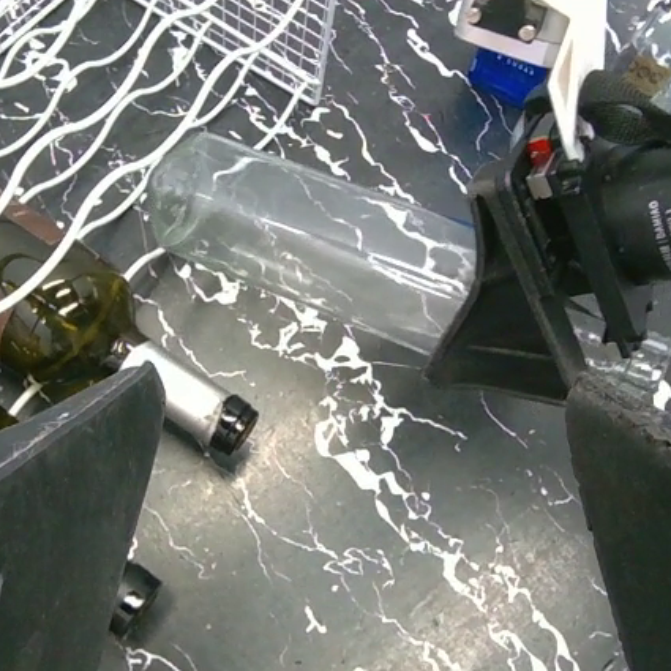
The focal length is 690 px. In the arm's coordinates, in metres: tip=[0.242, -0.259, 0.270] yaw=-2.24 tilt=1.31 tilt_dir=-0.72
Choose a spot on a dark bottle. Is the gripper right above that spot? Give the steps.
Dark bottle: pixel (63, 338)
Spot straight below the gripper: (276, 519)
Offset right in the picture ≈ -0.112 m
Offset up in the picture ≈ 0.076 m
Picture right, in the arm's axes = (cos(yaw), sin(yaw)) = (cos(-2.24), sin(-2.24)) = (-0.620, -0.784)
Picture up, in the arm's axes = (-sin(yaw), cos(yaw)) = (0.784, -0.620)
Move = offset right × picture right + offset up × picture up = -0.112 × (-0.620, -0.784) + 0.076 × (0.784, -0.620) = (0.129, 0.041) m
Target = tip + move = (0.242, -0.259) + (0.129, 0.041) = (0.371, -0.218) m
Length of the move = √(0.129² + 0.041²) = 0.135 m
Lined up (within 0.02 m)? 0.135 ≥ 0.02, so no
